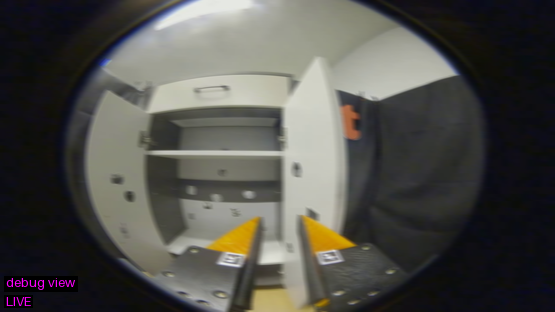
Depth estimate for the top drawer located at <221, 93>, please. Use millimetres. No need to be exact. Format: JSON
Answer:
{"value_mm": 366}
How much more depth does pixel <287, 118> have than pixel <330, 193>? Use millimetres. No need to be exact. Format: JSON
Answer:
{"value_mm": 184}
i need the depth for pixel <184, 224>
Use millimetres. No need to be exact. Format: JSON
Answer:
{"value_mm": 532}
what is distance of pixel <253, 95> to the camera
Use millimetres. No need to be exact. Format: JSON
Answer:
{"value_mm": 386}
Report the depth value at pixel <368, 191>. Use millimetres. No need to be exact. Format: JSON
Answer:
{"value_mm": 819}
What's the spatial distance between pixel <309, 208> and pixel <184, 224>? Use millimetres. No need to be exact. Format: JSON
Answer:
{"value_mm": 685}
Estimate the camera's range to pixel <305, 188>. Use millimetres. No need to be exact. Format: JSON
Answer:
{"value_mm": 224}
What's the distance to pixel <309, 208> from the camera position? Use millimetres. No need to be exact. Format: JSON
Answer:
{"value_mm": 206}
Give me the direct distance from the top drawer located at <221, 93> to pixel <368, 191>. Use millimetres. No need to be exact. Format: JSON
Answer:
{"value_mm": 1053}
